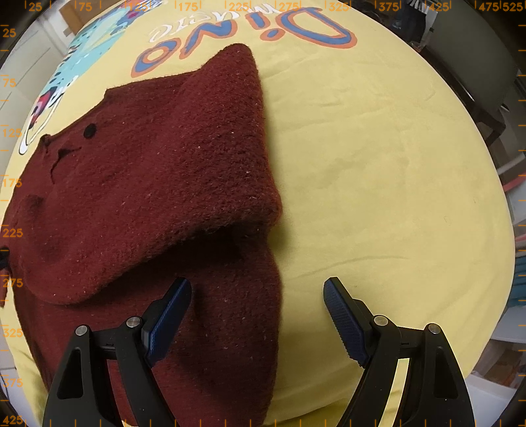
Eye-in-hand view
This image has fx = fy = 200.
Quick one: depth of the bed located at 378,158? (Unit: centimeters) I'd say 13.7 centimeters.
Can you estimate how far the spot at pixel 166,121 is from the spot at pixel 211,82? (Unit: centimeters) Roughly 4.8 centimeters.
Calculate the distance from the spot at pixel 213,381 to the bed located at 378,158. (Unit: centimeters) Roughly 21.1 centimeters.
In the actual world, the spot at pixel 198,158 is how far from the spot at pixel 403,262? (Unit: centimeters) roughly 15.6 centimeters
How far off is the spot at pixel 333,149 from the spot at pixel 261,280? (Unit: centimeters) Around 10.9 centimeters.
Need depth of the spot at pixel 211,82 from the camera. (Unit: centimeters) Depth: 12.5 centimeters.
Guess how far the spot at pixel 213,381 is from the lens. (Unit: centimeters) Roughly 10.9 centimeters.
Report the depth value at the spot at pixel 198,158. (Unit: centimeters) Close to 10.7 centimeters.
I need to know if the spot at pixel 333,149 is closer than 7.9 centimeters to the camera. no
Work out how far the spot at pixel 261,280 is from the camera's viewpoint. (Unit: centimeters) The depth is 12.2 centimeters.
